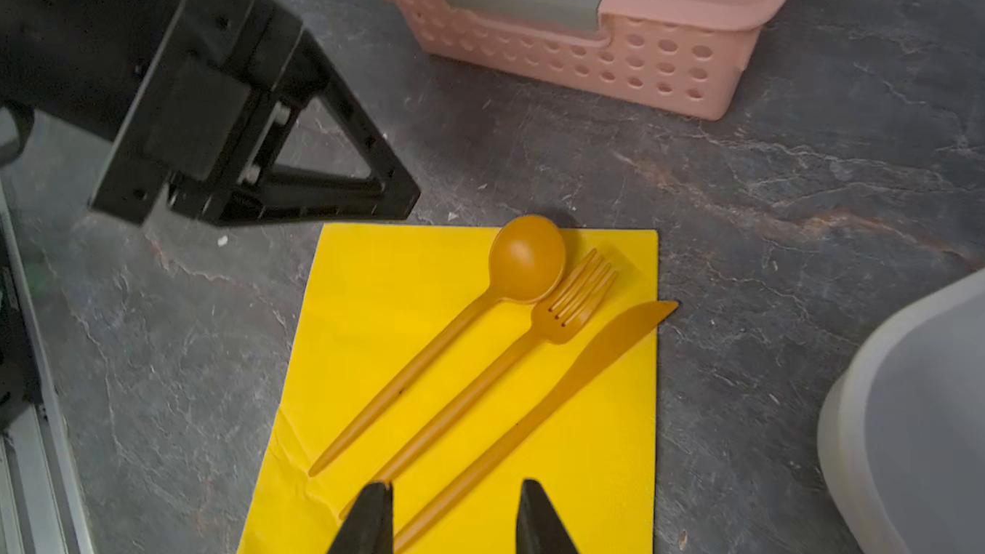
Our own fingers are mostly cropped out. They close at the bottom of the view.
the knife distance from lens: 0.234 meters
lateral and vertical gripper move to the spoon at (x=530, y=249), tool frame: right 0.042 meters; down 0.028 meters
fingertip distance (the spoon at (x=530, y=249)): 0.164 meters
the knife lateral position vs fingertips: right 0.084 meters
